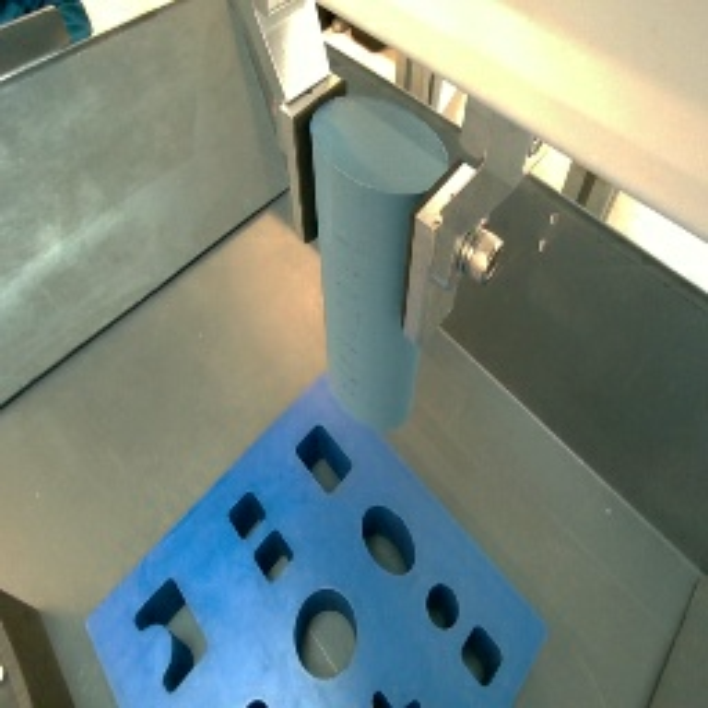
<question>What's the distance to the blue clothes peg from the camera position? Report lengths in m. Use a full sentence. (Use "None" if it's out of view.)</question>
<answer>None</answer>
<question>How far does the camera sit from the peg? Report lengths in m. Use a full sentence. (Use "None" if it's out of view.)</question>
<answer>The z-distance from the camera to the peg is 0.139 m.</answer>
